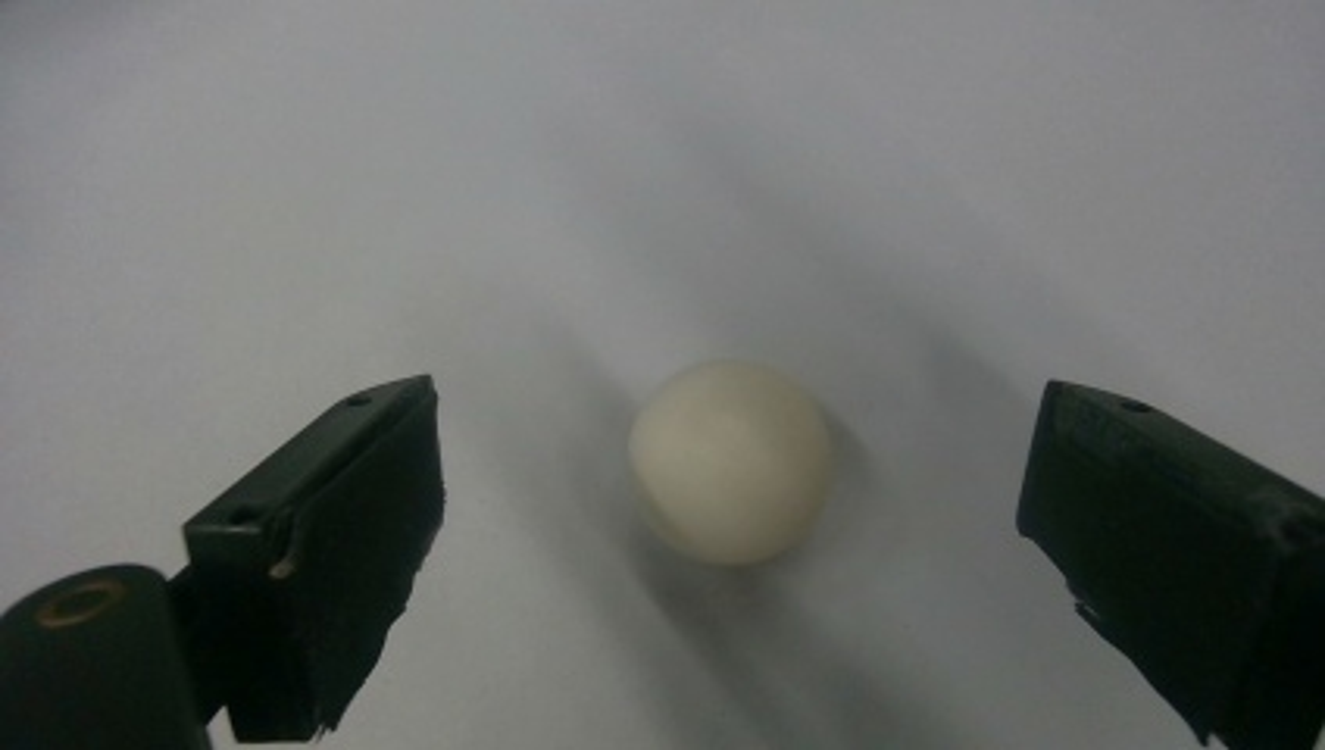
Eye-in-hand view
<question>I need the width of the small cream ball. Answer in millimetres. A rough figure will do.</question>
<answer>38mm</answer>
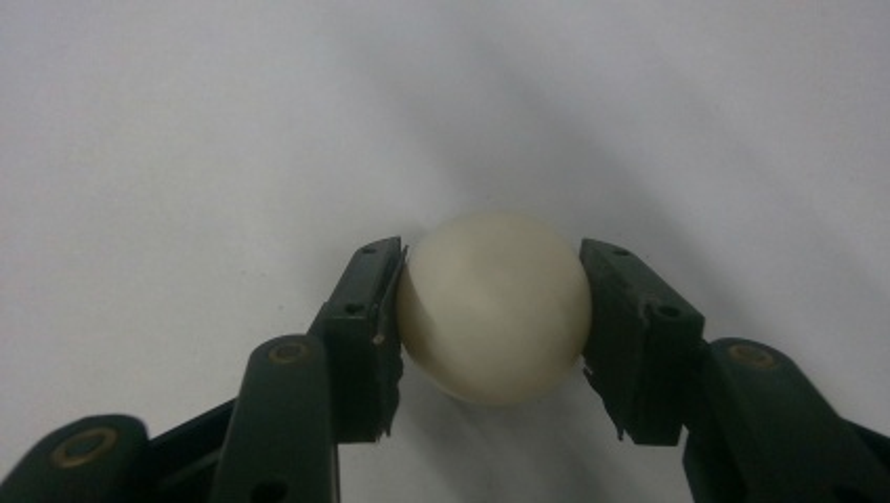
<question>I need the width of the small cream-white smooth ball. Answer in millimetres. A rough figure will do.</question>
<answer>33mm</answer>
